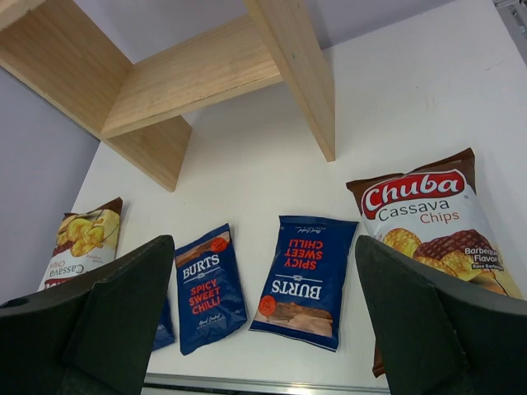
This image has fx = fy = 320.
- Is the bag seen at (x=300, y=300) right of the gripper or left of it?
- Right, as far as I can tell.
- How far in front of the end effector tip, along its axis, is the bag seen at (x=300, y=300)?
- Still 11.0 cm.
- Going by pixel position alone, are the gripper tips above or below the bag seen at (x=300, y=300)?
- In the 2D image, the gripper tips are above the bag seen at (x=300, y=300).
